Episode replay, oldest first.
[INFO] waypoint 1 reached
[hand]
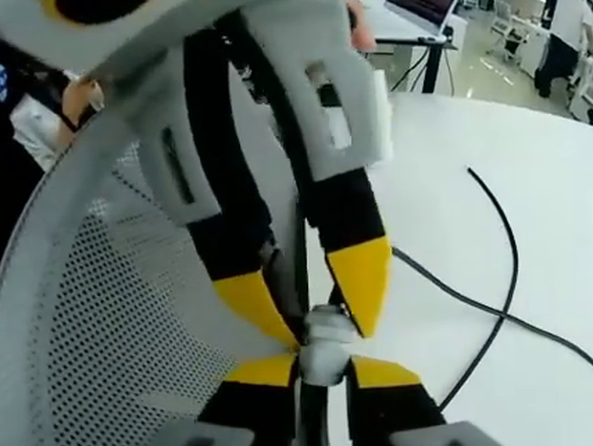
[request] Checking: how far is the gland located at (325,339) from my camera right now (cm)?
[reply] 10.3 centimeters
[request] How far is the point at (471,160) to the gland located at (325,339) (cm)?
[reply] 47.2 centimeters
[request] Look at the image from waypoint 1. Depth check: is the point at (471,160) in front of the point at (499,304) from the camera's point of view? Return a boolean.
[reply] False
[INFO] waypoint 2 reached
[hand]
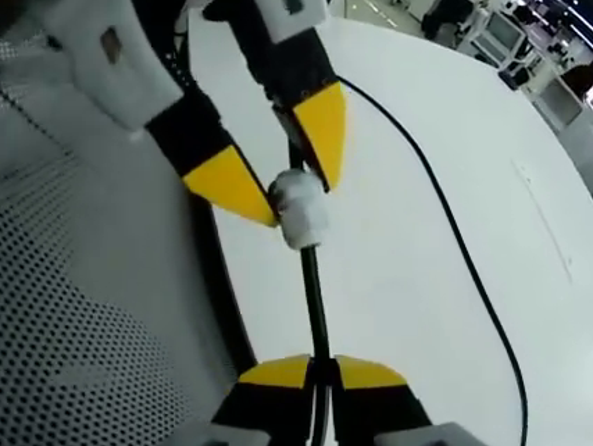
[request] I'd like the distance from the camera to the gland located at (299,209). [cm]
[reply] 11.0 centimeters
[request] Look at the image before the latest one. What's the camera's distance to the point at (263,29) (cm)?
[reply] 7.0 centimeters
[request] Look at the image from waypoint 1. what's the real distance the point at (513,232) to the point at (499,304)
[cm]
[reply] 12.8 centimeters
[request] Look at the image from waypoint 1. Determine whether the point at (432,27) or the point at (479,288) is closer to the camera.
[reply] The point at (479,288)
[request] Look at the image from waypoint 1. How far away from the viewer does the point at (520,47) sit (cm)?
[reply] 287.9 centimeters
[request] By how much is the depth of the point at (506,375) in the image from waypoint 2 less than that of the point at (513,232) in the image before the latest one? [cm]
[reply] 8.8 centimeters
